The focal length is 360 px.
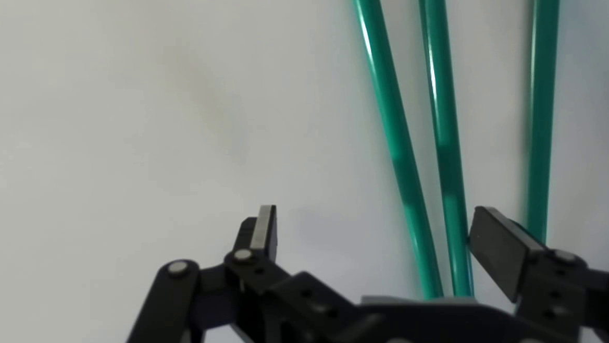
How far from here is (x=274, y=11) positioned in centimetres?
13.8

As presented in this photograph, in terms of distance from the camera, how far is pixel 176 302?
0.092 m

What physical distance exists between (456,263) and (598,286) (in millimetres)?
76

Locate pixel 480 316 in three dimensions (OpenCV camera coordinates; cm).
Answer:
(3.9, 3.2, 7.9)

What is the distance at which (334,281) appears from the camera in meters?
0.186

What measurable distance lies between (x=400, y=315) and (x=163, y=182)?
0.123 meters

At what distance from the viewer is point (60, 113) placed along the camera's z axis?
151mm

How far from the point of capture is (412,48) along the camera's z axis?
0.476 feet

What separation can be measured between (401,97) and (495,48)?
0.041 m

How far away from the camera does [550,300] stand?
0.086 metres

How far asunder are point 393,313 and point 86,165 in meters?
0.146

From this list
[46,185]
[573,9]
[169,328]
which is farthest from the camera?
[46,185]

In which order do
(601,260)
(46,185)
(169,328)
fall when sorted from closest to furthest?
1. (169,328)
2. (46,185)
3. (601,260)

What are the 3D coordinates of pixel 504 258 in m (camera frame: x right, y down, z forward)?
(0.072, 0.031, 0.129)

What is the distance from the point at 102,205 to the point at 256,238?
87mm

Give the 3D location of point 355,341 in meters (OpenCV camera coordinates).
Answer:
(0.010, 0.034, 0.072)

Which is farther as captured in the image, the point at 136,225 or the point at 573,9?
the point at 136,225

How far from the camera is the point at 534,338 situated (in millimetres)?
72

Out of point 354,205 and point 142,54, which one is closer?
point 142,54

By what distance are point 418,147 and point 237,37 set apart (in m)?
0.090

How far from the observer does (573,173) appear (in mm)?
167

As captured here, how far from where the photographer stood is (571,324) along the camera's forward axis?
0.078 meters

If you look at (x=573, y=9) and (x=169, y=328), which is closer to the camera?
(x=169, y=328)
